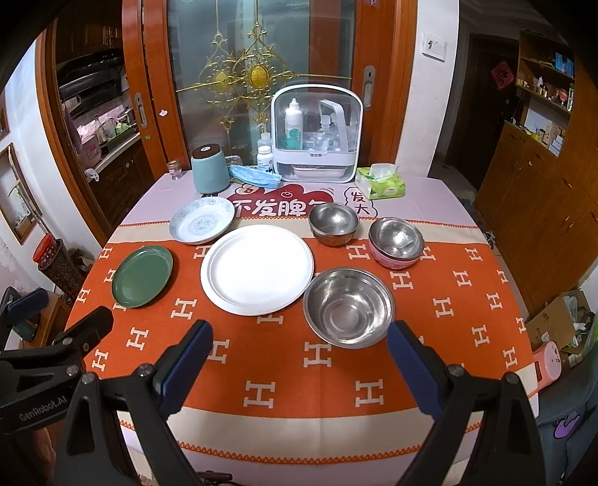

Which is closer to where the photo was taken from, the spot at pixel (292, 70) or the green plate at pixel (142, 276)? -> green plate at pixel (142, 276)
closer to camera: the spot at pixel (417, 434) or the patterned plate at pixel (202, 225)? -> spot at pixel (417, 434)
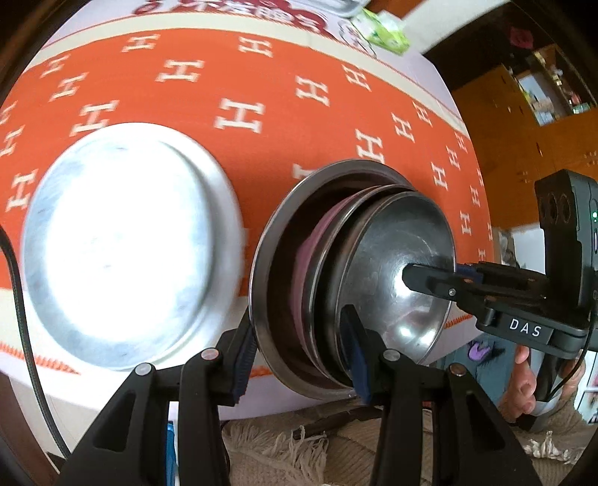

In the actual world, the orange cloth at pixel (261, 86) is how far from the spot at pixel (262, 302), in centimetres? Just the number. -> 25
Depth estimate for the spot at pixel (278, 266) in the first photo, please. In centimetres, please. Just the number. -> 46
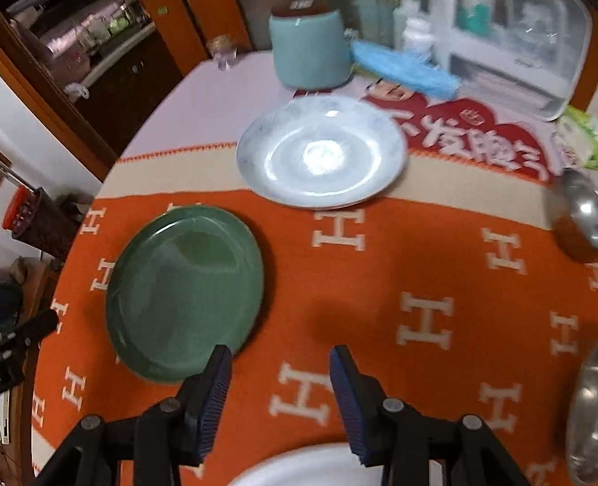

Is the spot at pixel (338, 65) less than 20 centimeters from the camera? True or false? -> False.
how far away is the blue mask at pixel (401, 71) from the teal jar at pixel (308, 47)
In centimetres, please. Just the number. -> 14
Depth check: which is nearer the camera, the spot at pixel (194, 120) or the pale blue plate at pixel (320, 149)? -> pale blue plate at pixel (320, 149)
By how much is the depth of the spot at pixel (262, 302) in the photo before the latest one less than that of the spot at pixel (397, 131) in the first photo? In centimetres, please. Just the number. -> 55
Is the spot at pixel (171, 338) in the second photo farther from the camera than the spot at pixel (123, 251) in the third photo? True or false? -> False.
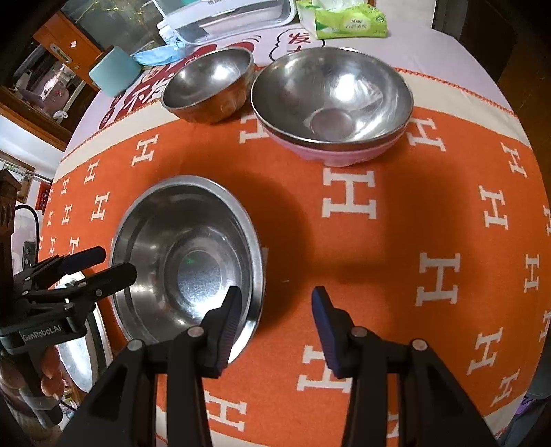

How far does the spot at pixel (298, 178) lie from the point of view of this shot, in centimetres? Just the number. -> 18
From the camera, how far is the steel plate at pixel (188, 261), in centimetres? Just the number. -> 18
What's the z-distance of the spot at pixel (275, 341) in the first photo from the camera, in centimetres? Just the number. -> 36
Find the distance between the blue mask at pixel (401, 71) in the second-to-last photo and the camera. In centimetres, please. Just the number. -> 34
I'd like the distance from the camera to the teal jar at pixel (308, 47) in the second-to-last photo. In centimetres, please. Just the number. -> 31
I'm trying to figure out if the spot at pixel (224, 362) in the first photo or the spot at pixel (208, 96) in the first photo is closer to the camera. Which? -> spot at pixel (224, 362) in the first photo
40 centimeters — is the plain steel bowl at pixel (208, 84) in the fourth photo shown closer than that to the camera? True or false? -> True.
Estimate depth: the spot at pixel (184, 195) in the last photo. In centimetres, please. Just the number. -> 15
